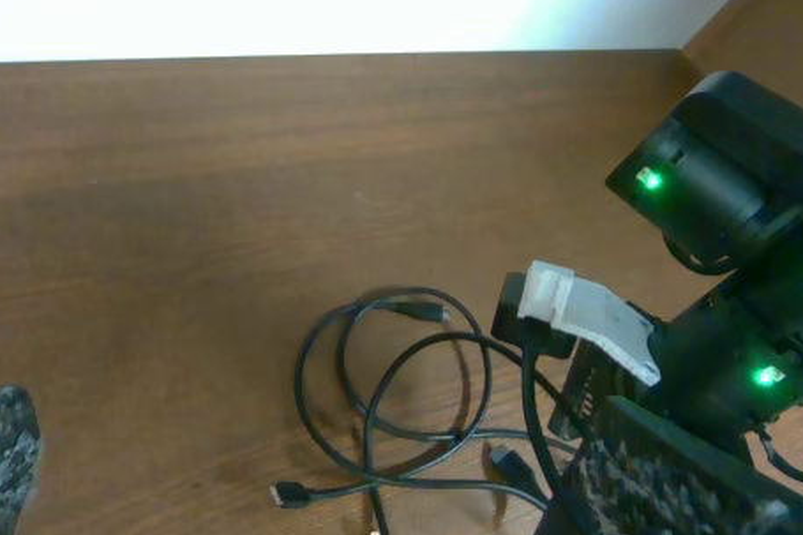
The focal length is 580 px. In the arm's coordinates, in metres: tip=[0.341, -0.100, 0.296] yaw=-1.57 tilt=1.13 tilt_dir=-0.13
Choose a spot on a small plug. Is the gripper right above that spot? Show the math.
Small plug: pixel (290, 493)
Where the gripper would land: below the picture
Error right in the picture ~ 0.062 m
Error up in the picture ~ 0.054 m
Picture right, in the arm's axes = (cos(yaw), sin(yaw)) = (cos(-1.57), sin(-1.57)) = (0.001, -1.000)
Picture up, in the arm's axes = (-sin(yaw), cos(yaw)) = (1.000, 0.001)
Move = error right * picture right + error up * picture up = 0.062 * (0.001, -1.000) + 0.054 * (1.000, 0.001) = (0.054, -0.062) m
Target = tip + move = (0.341, -0.100) + (0.054, -0.062) = (0.395, -0.162) m
Length of the move = sqrt(0.054**2 + (-0.062)**2) = 0.082 m
Lined up (within 0.02 m)? 0.082 >= 0.02, so no
